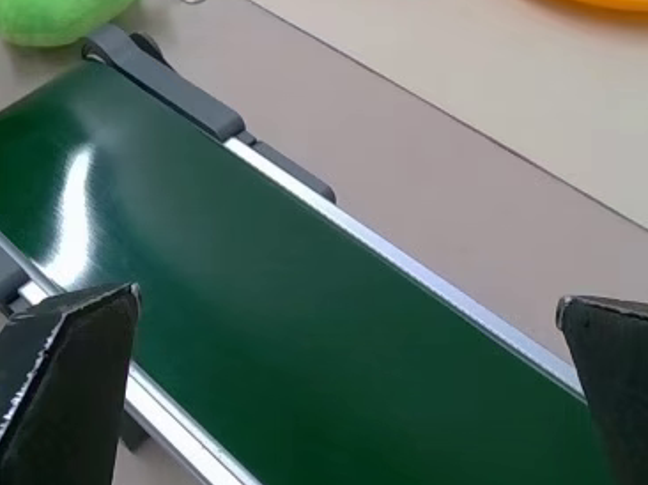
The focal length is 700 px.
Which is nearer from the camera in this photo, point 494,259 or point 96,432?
point 96,432

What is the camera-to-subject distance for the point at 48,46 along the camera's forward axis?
1.248 feet

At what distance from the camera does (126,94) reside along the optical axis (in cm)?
27.9

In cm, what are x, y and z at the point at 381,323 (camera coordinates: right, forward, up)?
(1.7, 21.2, -2.4)

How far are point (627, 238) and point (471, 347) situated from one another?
0.14 m

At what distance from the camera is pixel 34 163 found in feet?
0.84

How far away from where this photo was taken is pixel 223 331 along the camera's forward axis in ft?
0.69

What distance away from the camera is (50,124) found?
270mm

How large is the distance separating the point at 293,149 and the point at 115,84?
96mm

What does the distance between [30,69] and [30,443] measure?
37.2 cm

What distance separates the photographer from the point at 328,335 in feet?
0.69

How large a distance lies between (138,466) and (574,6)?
13.53 inches

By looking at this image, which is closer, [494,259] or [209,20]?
[494,259]

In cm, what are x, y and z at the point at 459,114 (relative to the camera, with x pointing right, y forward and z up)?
(6.8, 36.1, 6.5)

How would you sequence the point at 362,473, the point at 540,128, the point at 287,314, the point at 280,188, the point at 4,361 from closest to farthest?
the point at 4,361 < the point at 362,473 < the point at 287,314 < the point at 280,188 < the point at 540,128

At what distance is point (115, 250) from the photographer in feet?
0.76

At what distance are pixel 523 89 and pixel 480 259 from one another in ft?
0.37

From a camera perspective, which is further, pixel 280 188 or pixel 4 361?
pixel 280 188

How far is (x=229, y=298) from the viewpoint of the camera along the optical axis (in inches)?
8.59

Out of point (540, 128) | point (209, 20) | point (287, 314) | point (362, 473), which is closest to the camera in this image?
point (362, 473)

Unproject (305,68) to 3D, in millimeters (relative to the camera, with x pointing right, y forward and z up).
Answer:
(-10, 386, 94)

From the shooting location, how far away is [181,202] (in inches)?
9.59
